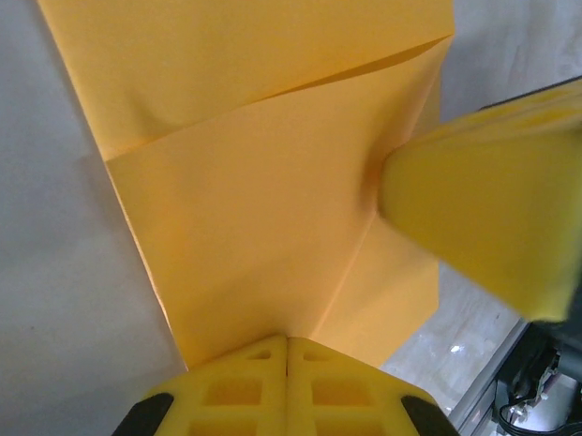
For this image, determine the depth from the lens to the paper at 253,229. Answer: 3.0 inches
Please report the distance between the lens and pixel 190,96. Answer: 2.4 inches
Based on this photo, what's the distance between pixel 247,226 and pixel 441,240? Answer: 1.5 inches
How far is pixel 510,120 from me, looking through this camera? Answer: 2.9 inches
